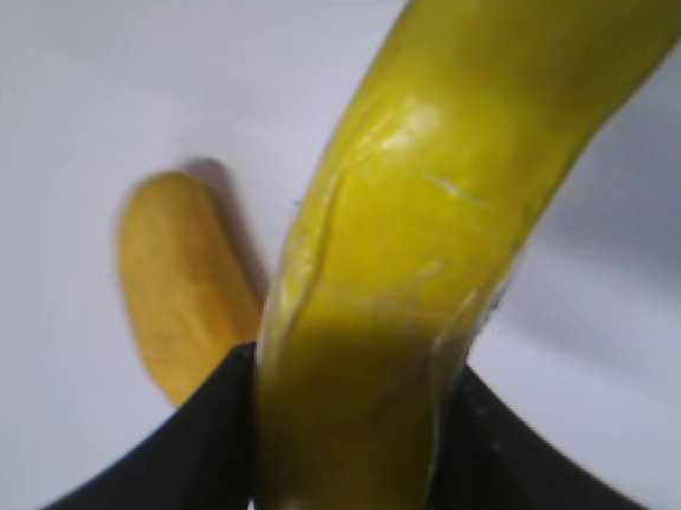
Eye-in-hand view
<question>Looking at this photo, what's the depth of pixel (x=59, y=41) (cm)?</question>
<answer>Roughly 30.1 centimeters.</answer>
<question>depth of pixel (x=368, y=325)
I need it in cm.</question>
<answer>That's 9.3 centimeters.</answer>
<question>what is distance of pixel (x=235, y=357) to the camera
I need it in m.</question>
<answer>Depth: 0.112 meters.</answer>
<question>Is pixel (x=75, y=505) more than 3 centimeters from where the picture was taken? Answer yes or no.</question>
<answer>Yes</answer>
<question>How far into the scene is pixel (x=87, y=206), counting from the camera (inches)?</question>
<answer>Estimated at 12.8 inches.</answer>
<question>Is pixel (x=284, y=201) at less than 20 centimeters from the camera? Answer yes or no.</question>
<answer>No</answer>
